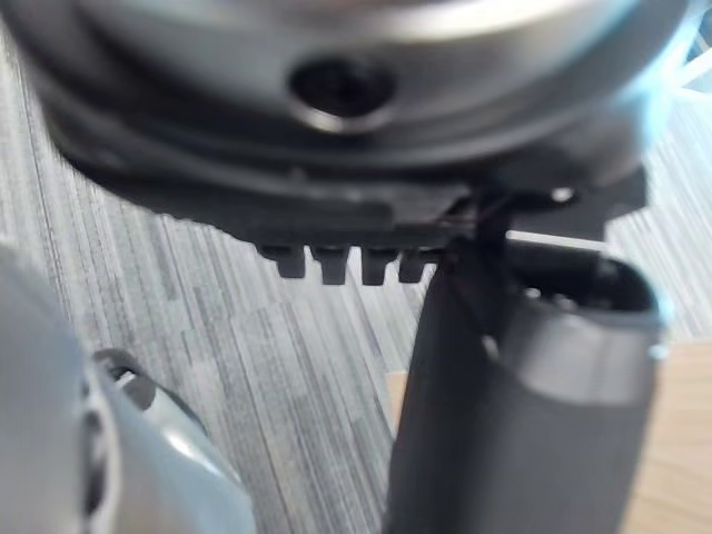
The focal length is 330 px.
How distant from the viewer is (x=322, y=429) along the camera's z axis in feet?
1.73

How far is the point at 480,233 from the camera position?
62mm

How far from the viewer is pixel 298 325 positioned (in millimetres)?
555

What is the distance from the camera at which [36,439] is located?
0.213 feet

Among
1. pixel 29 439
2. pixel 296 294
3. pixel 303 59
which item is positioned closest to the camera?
pixel 303 59

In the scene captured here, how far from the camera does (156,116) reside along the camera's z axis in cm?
4.5

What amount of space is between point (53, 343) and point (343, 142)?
10.8 cm

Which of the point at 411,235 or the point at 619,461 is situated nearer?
the point at 619,461

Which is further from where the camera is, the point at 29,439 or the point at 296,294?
the point at 296,294

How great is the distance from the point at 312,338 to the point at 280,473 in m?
0.20

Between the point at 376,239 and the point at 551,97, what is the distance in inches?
1.52

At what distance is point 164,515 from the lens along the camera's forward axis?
12.4 cm

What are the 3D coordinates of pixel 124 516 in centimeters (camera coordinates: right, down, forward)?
(-6.8, 6.3, 9.1)

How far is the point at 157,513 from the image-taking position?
0.383 ft

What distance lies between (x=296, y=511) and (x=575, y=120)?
0.59 metres

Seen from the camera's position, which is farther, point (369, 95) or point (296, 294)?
point (296, 294)

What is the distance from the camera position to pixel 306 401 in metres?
0.53

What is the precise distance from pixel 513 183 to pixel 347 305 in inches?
21.58

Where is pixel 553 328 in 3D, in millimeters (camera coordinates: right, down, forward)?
(24, 6, 44)

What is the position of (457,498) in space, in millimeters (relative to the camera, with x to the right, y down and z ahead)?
(14, 34, 53)

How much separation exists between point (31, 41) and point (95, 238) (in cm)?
55.4

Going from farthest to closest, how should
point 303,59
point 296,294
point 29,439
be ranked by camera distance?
point 296,294, point 29,439, point 303,59

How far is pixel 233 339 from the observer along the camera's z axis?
20.03 inches
